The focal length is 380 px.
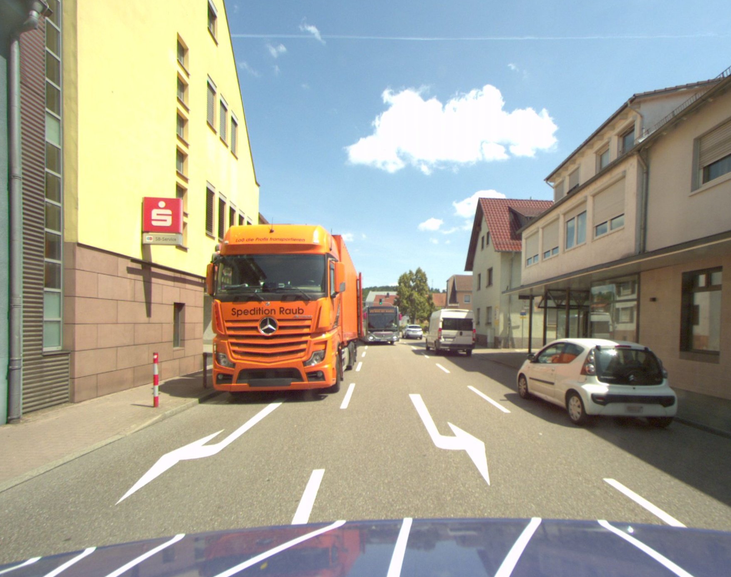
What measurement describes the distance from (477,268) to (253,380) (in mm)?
27914

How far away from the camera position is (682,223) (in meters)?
8.90

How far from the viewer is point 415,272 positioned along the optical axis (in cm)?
6708

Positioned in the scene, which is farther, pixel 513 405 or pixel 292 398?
pixel 292 398

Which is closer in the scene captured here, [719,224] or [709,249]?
[709,249]

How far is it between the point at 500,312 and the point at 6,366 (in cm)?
2380

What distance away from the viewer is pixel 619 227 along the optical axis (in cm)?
1325

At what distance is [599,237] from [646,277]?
3.10 m

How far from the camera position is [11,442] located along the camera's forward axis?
5.79 metres

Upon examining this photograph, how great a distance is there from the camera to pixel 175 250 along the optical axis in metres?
9.99

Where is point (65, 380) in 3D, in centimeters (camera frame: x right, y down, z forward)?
(-535, 171, 743)

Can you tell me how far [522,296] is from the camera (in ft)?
66.4

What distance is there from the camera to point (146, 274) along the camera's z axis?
9944mm

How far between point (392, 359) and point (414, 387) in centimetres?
789

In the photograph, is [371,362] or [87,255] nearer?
[87,255]

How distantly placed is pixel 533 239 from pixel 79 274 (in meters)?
18.0

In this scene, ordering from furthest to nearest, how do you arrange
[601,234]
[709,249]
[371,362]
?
[371,362] > [601,234] > [709,249]

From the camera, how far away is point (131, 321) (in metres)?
9.27

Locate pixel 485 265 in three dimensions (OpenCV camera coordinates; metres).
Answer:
(9.75, -1.79, 29.67)

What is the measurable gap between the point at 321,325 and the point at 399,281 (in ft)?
199

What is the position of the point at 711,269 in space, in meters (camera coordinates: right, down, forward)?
(7.86, -0.46, 7.81)

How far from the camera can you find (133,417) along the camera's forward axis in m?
7.09

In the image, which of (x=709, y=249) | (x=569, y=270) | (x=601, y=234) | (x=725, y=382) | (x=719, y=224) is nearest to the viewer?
(x=709, y=249)
